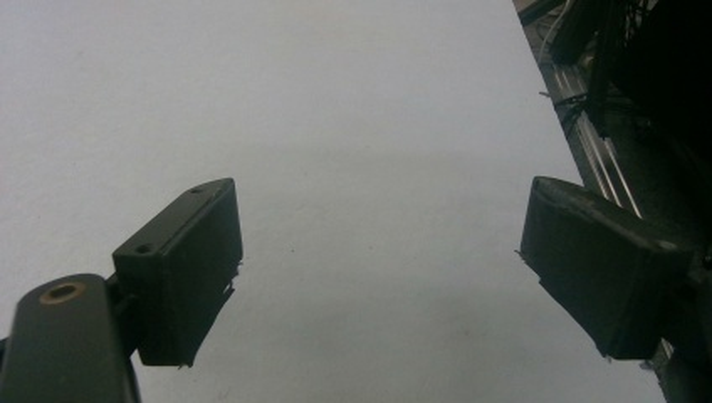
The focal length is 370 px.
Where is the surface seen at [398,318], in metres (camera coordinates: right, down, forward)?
(0.014, 0.039, 0.120)

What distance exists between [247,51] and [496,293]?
0.170 m

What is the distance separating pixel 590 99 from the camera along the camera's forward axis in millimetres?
1050

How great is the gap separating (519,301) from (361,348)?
0.057m

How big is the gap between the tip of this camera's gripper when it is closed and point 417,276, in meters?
0.029

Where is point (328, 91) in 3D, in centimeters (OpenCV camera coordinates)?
(-1.3, -5.4, 18.0)

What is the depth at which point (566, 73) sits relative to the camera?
1.244 metres

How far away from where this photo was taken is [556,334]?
11.9 cm

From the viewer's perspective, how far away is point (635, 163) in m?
1.121

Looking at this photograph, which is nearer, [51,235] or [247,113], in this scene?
[51,235]

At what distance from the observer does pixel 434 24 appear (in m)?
0.217

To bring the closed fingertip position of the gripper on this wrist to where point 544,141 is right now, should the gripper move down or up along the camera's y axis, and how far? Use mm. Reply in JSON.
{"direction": "up", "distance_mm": 34}

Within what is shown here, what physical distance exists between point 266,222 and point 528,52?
0.174 m

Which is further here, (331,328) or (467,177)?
(467,177)

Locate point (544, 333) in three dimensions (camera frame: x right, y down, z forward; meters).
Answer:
(0.062, 0.043, 0.119)

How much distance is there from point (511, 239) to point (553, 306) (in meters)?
0.027

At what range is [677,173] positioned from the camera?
1.098 meters

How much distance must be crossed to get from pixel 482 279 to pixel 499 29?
16.3cm

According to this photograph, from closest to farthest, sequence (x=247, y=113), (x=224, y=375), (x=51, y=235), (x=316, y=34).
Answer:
(x=224, y=375) < (x=51, y=235) < (x=247, y=113) < (x=316, y=34)

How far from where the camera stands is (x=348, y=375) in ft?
0.361

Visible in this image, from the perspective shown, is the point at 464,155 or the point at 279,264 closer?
the point at 279,264

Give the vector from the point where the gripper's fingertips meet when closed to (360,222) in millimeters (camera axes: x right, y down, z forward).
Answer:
(-7, 2, 27)

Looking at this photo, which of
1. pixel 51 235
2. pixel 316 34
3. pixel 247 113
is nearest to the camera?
pixel 51 235

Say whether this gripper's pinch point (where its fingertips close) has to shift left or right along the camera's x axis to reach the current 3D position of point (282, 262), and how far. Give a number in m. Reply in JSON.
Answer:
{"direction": "left", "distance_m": 0.034}

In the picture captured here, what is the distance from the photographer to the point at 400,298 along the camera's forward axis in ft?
0.407

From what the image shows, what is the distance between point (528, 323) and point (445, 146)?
0.079 meters

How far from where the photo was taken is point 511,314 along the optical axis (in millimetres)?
122
